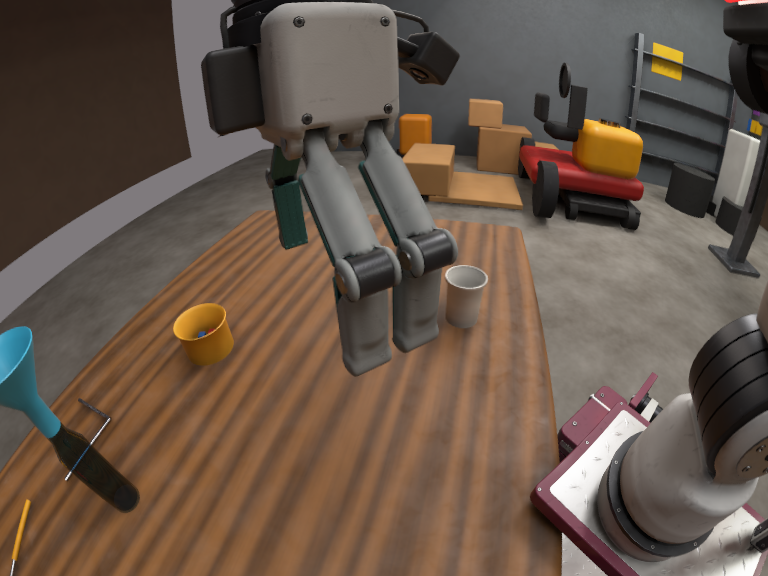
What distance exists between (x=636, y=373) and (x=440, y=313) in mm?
1556

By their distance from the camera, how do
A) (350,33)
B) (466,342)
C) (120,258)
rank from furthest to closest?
(120,258)
(466,342)
(350,33)

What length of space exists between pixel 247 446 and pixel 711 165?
7222 mm

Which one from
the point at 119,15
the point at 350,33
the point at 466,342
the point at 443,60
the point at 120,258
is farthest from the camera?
the point at 119,15

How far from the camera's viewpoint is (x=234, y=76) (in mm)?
113

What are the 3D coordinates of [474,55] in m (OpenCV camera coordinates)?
(1.330, -3.418, 4.320)

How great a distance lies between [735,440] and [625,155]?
3.523 meters

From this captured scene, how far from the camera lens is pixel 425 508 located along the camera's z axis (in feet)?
1.200

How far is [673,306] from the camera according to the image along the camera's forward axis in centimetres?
195.8

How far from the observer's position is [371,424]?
474 millimetres

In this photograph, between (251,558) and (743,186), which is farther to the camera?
(743,186)

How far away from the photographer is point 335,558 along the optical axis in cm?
31.4

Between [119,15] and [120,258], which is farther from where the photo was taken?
[119,15]

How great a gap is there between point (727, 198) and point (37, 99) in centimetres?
1000.8

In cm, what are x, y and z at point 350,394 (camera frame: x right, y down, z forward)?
(-5.1, 16.2, 52.0)

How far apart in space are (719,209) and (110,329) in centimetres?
681.0

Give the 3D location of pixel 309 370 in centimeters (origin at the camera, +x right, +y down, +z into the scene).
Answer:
(-12.2, 13.5, 56.2)

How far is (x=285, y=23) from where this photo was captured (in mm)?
92

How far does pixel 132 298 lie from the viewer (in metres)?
2.238

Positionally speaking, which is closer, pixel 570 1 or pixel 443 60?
pixel 443 60

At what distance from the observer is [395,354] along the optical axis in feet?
1.933

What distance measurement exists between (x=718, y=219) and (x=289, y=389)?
18.321ft

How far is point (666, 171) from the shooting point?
4.372 metres
